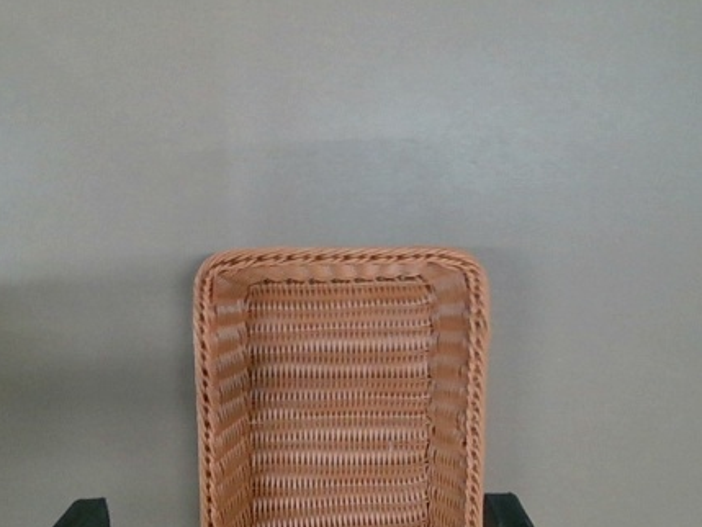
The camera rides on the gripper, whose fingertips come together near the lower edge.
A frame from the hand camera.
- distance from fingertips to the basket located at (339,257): 37 cm
